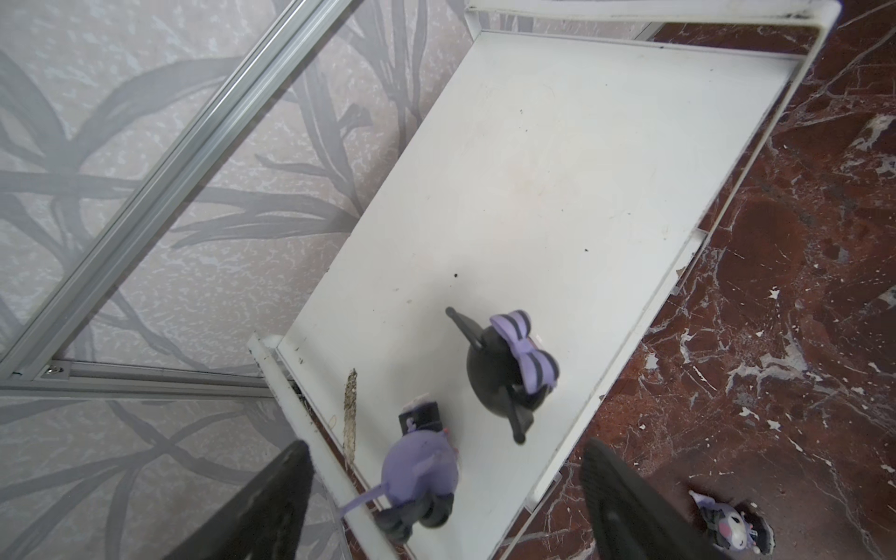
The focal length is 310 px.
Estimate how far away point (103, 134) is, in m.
0.309
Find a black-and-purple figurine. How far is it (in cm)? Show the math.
Location: (418, 483)
Edge pixels: (385, 457), (453, 499)
Size in pixels = sqrt((453 - 385)^2 + (499 - 457)^2) = 80 px
Physical size: about 3.3 cm
Depth = focal length * physical size / size in pixels = 310 * 3.3 / 80 = 12.8 cm
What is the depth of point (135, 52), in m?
0.287
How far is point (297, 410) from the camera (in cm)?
18.7
